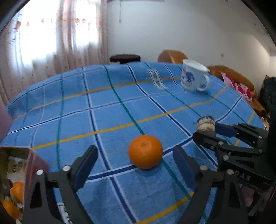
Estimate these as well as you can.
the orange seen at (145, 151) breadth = 45 millimetres.
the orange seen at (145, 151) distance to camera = 121 millimetres.
